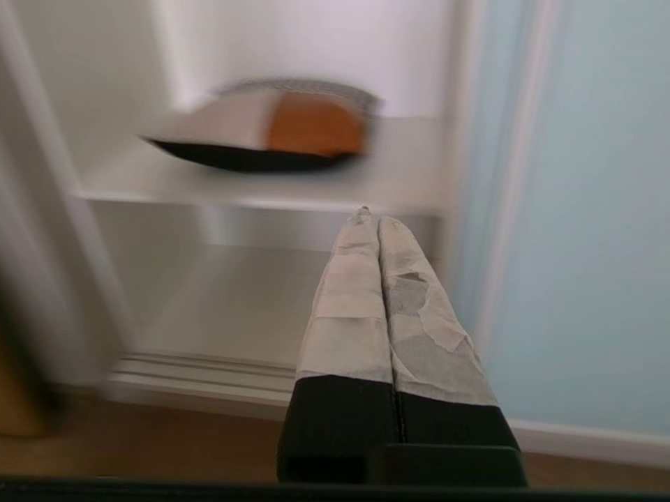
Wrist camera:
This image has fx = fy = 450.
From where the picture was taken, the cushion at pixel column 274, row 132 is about 0.79 metres away.
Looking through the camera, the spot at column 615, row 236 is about 0.66 metres away.
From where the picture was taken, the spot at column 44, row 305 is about 0.92 metres away.
